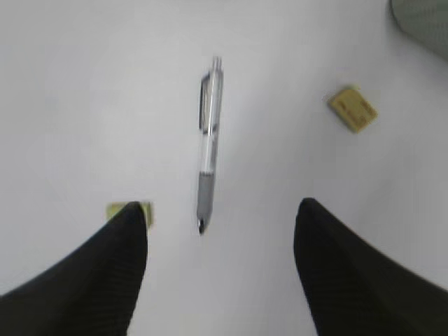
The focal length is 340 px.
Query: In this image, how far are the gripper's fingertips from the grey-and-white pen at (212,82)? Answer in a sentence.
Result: Right now, the grey-and-white pen at (212,82) is 0.156 m from the gripper tips.
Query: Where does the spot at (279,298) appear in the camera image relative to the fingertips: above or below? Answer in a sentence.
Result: In the camera image, the spot at (279,298) is below the fingertips.
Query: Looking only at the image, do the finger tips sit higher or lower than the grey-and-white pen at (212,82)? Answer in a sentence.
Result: In the image, the finger tips appear lower than the grey-and-white pen at (212,82).
